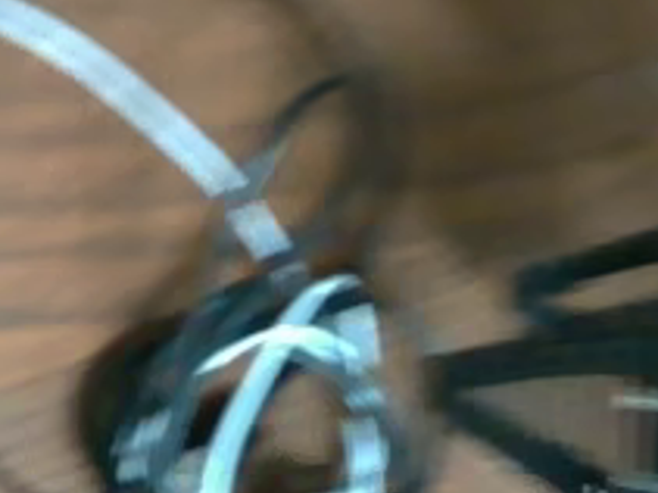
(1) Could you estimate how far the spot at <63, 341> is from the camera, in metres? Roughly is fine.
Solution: 0.27 metres
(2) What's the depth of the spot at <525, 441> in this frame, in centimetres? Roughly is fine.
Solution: 26 centimetres
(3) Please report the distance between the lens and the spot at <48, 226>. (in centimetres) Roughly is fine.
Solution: 27 centimetres
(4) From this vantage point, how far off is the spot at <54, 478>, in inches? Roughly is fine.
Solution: 11 inches
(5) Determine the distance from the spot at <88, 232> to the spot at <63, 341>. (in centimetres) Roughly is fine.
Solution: 3 centimetres
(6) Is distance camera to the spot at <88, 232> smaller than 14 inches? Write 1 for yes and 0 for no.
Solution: 1
